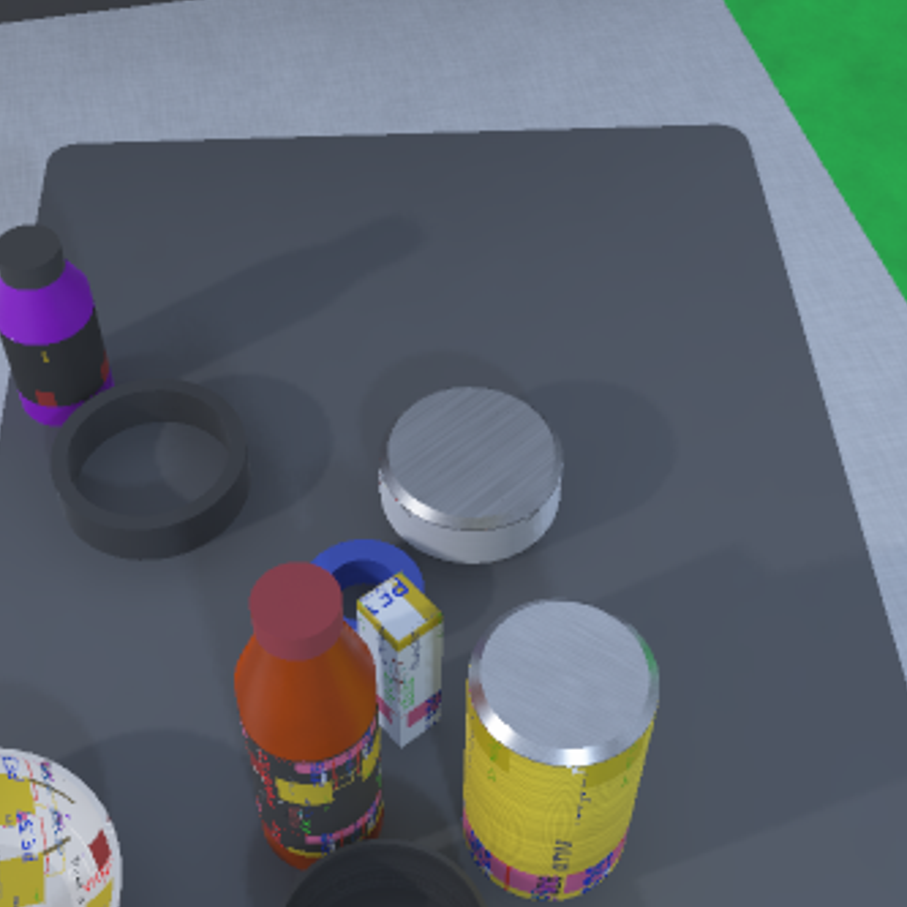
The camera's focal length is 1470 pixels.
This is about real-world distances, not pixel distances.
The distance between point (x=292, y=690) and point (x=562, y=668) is 9.2 centimeters.
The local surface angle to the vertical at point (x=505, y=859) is 0°.
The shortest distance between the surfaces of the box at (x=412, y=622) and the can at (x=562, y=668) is 3.1 centimeters.
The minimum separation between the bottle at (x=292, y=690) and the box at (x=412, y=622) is 1.8 centimeters.
